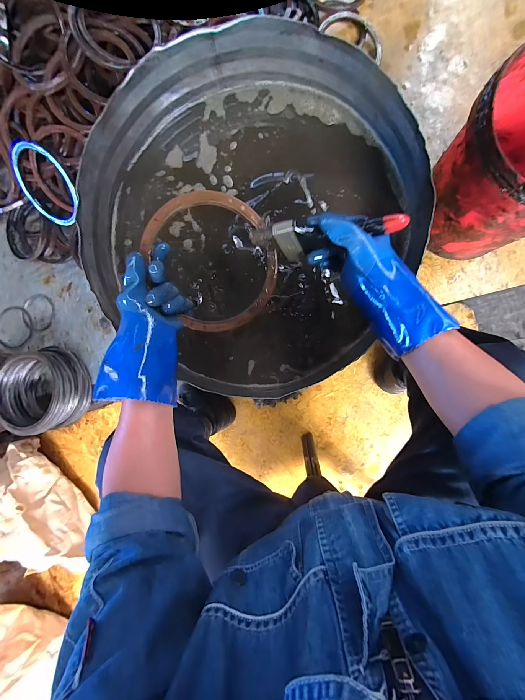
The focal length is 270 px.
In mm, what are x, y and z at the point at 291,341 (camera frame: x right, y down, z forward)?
(53, -16, 498)

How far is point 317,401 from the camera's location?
0.796 m

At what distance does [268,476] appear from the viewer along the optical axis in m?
0.831

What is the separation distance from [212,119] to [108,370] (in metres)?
0.508

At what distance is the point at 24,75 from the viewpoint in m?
0.693

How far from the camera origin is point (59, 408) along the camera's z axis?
28.88 inches

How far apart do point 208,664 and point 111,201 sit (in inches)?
25.74

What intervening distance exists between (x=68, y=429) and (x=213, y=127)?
0.940 m

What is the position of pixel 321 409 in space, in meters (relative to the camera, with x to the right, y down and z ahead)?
(0.174, 0.175, 0.799)

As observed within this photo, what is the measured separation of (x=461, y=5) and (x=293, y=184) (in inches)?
34.01

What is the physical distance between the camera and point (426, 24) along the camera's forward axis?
2.515 ft

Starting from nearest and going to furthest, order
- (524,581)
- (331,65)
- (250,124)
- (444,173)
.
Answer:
(524,581) → (331,65) → (250,124) → (444,173)

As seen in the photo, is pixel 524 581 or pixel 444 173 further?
pixel 444 173

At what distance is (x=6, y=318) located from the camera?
2.950ft

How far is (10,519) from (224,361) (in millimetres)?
773

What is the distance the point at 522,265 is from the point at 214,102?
0.836 m

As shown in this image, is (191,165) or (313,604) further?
(191,165)

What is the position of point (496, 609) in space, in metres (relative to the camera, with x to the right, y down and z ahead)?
(0.141, 0.157, 0.163)

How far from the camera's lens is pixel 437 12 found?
764 millimetres

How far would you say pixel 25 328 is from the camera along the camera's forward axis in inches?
34.76

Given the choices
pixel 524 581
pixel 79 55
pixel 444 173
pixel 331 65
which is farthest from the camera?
pixel 79 55

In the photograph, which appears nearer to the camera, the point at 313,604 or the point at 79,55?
the point at 313,604

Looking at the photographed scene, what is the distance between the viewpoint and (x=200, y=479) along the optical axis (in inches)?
15.53
